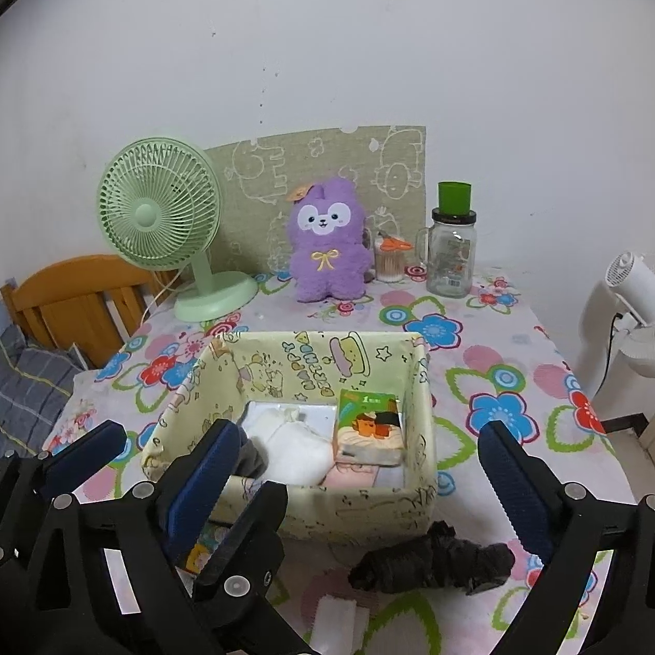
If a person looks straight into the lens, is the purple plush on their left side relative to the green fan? yes
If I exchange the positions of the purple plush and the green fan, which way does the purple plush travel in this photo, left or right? left
